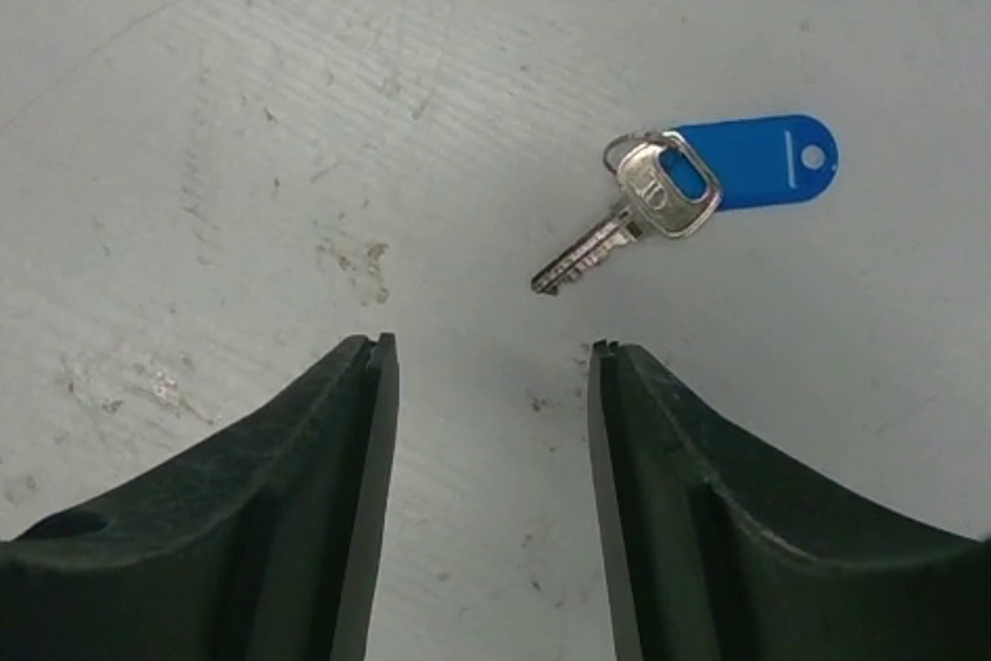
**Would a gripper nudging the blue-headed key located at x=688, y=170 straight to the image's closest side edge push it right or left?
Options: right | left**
right

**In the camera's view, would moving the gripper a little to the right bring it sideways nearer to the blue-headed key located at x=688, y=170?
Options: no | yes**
yes

